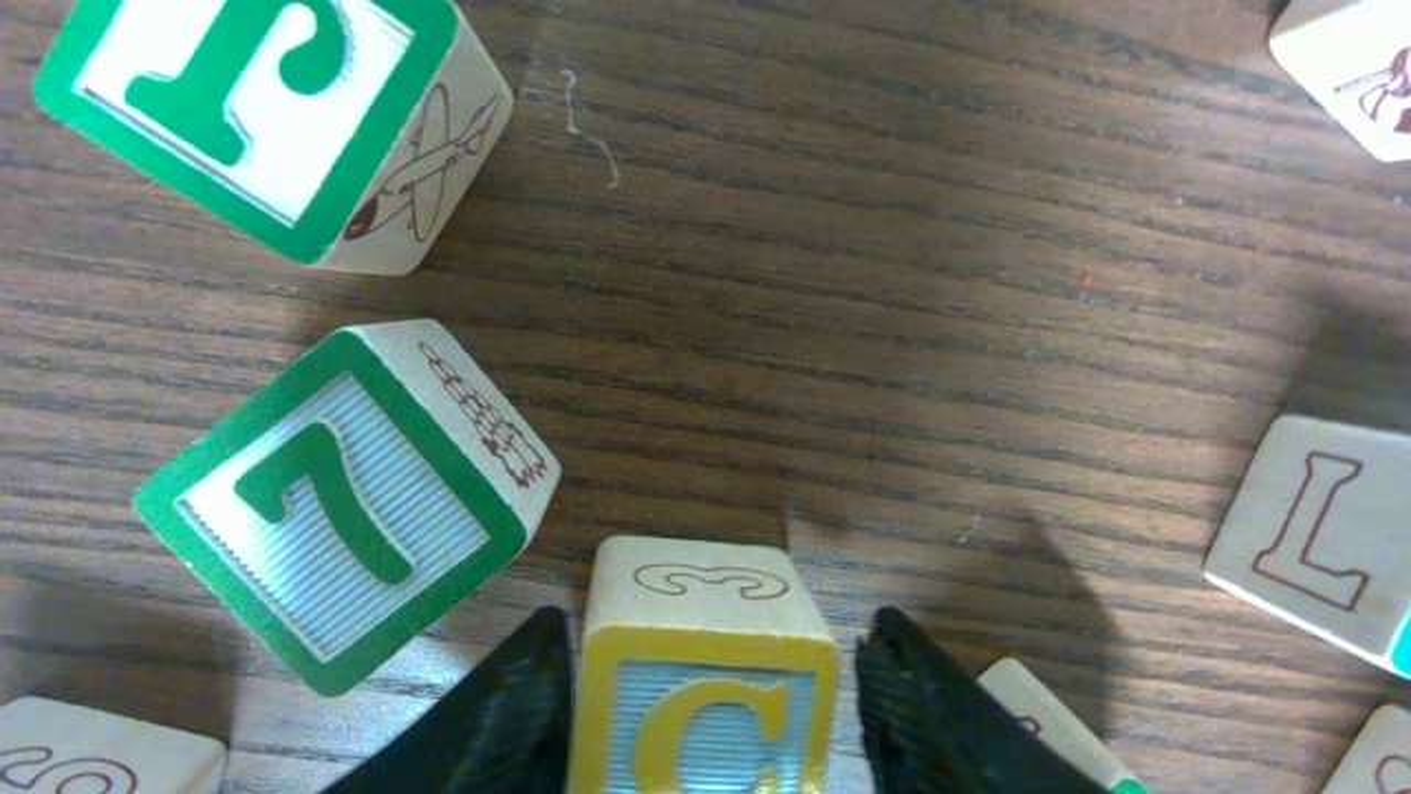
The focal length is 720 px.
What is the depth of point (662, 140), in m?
0.10
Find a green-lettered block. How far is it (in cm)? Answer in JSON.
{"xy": [356, 499], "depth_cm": 7.3}
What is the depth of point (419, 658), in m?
0.11
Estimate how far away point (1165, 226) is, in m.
0.11
